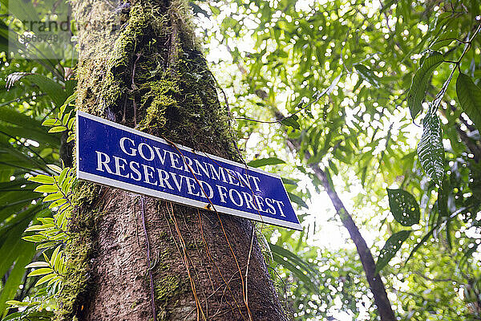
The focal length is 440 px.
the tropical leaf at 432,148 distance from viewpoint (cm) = 113.4
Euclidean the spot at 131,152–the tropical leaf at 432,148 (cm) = 74.7
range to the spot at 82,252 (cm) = 101.4
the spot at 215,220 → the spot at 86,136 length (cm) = 35.7
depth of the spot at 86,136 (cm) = 94.8
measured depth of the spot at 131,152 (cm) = 101.5
